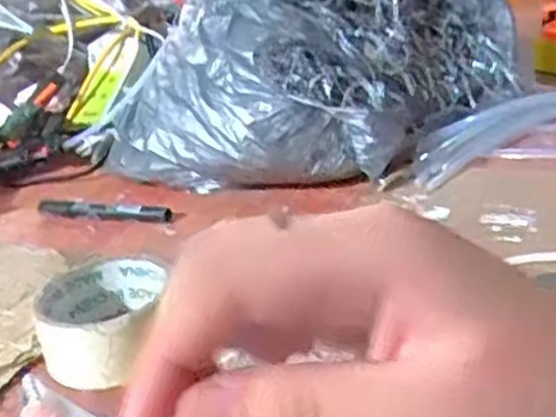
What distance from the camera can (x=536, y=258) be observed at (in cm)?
47.7

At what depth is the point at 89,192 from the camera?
0.732 meters

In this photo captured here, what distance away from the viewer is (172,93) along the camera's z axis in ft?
2.220

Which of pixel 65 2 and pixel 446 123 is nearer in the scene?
pixel 446 123

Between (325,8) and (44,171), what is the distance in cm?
35.3

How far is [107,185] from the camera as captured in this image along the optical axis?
2.405ft

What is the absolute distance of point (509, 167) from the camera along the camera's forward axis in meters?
0.666

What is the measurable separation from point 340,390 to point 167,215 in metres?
0.481

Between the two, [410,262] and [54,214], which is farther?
[54,214]

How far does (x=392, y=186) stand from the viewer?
2.080ft

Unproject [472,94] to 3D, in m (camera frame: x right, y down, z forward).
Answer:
(0.213, -0.124, 0.774)

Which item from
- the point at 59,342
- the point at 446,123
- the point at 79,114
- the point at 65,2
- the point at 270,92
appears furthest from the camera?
the point at 65,2

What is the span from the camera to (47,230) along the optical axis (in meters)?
0.654

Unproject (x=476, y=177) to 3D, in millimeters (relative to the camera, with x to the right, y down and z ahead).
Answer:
(182, -28, 650)

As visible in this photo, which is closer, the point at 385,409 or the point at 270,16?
the point at 385,409

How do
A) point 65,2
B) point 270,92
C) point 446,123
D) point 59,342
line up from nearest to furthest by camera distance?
point 59,342 < point 270,92 < point 446,123 < point 65,2

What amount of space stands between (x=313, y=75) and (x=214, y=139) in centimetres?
10.8

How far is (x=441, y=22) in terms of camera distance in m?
0.795

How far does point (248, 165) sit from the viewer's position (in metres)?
0.662

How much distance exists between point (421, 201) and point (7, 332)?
1.090ft

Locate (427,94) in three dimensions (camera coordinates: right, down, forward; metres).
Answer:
(0.155, -0.117, 0.733)

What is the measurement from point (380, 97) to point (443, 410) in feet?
1.783

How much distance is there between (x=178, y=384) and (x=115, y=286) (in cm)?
33.3
